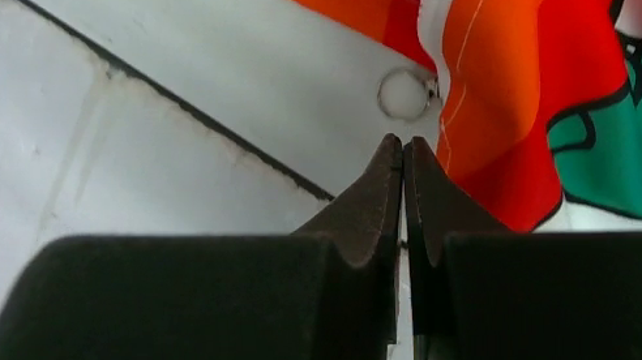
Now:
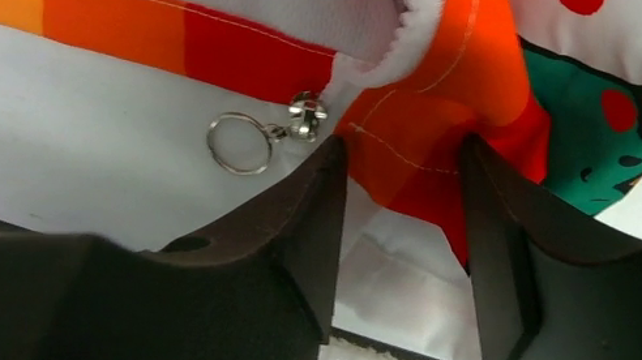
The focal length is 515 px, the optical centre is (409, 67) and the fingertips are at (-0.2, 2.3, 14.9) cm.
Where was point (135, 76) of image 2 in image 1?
[346, 37]
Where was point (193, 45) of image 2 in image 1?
[393, 20]
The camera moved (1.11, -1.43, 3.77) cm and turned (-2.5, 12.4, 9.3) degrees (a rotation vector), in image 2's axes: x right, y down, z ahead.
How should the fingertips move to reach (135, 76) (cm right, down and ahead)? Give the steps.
Match in image 1: (346, 37)
Lens distortion: small
Corrected for the turn = (346, 37) rotated by (2.5, -12.4, -9.3) degrees = (222, 33)
Shift in x = 222 − 135 = 87 px
Pixels from centre = 222 − 409 = -187 px
Depth = (focal length × move right − pixels from centre × move ahead) ÷ shift = (515 × 1.11 − (-187) × 3.77) ÷ 87 = (571.65 − (-704.99)) ÷ 87 = 1276.64 ÷ 87 = 14.7 cm
Right of the camera = (x − centre x) × depth ÷ focal length = (135 − 409) × 14.7 ÷ 515 = -7.8 cm
Down from the camera = (y − centre y) × depth ÷ focal length = (76 − 67) × 14.7 ÷ 515 = 0.3 cm
Offset = (right, down, depth) − fingertips = (-7.8, 0.3, 14.7) − (-0.2, 2.3, 14.9) = (-7.6, -2.0, -0.2) cm
Between the fingers? no
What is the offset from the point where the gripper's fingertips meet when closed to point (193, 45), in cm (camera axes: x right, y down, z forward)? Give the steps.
Match in image 1: (393, 20)
Lens distortion: small
Corrected for the turn = (393, 20) rotated by (2.5, -12.4, -9.3) degrees = (269, 8)
Shift in x = 269 − 193 = 76 px
Pixels from centre = 269 − 409 = -140 px
Depth = (focal length × move right − pixels from centre × move ahead) ÷ shift = (515 × 1.11 − (-140) × 3.77) ÷ 76 = (571.65 − (-527.8)) ÷ 76 = 1099.45 ÷ 76 = 14.5 cm
Right of the camera = (x − centre x) × depth ÷ focal length = (193 − 409) × 14.5 ÷ 515 = -6.1 cm
Down from the camera = (y − centre y) × depth ÷ focal length = (45 − 67) × 14.5 ÷ 515 = -0.6 cm
Offset = (right, down, depth) − fingertips = (-6.1, -0.6, 14.5) − (-0.2, 2.3, 14.9) = (-5.9, -2.9, -0.4) cm
Between the fingers? no
